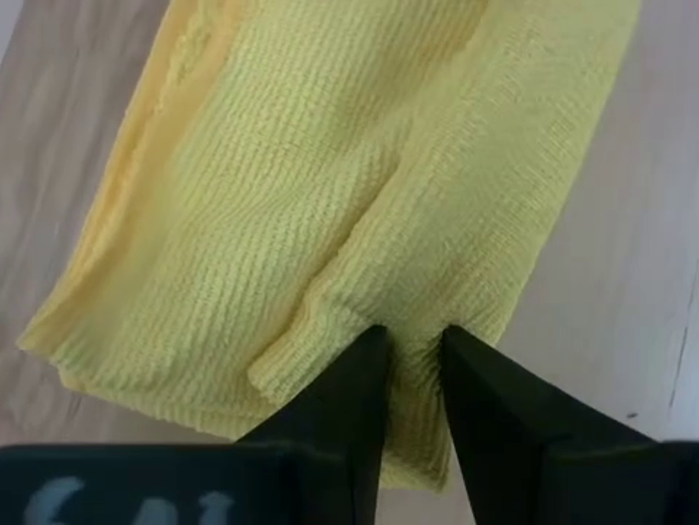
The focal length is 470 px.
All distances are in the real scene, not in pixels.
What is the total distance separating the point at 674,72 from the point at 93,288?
0.517 feet

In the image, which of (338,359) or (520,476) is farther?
(338,359)

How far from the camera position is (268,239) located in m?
0.10

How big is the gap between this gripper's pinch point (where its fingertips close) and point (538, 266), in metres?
0.04

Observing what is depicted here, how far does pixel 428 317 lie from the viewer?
4.01 inches

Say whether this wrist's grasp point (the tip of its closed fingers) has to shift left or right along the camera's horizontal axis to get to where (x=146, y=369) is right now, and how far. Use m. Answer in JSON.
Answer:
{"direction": "left", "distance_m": 0.057}

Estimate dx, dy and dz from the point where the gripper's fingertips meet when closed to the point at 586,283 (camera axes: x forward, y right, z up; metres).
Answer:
(0.012, 0.048, 0.015)

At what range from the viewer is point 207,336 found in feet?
0.33

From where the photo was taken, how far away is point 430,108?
0.10 meters

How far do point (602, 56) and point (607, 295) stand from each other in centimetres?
5.9

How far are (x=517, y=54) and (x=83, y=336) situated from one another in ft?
0.37

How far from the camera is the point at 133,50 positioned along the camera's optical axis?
0.414 ft

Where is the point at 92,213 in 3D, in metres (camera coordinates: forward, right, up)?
(0.109, -0.058, 0.011)

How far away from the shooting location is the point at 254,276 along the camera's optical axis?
10.0cm

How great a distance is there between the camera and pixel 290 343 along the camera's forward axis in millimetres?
100

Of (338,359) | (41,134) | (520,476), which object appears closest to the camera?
(520,476)

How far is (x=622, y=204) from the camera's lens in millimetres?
122

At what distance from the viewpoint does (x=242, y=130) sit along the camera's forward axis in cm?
10.6

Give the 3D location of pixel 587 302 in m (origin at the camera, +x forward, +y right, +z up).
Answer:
(0.121, 0.062, -0.010)

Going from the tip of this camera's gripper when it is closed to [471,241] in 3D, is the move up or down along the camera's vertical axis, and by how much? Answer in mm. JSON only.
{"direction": "up", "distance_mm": 25}

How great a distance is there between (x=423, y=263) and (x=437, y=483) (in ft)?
0.16

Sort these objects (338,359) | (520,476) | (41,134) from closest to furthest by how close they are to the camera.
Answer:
(520,476), (338,359), (41,134)

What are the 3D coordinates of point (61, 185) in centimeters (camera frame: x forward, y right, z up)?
(12.4, -7.4, 2.0)

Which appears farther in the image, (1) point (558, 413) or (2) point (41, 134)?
(2) point (41, 134)

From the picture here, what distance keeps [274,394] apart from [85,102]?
0.09 m

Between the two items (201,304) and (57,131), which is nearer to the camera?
(201,304)

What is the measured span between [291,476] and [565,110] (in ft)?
0.34
